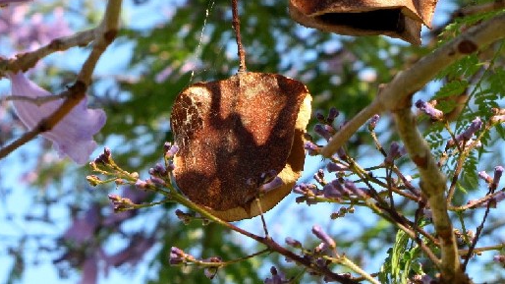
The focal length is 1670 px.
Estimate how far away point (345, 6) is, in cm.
65.1
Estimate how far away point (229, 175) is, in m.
0.661
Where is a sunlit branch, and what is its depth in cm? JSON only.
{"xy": [91, 35], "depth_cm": 56.4}
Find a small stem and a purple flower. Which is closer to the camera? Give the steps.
Small stem: pixel (25, 138), depth ≈ 55.8 cm
Purple flower: pixel (66, 128), depth ≈ 64.7 cm
Comparison: 55.8 < 64.7
Closer: small stem
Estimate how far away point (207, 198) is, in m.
0.664
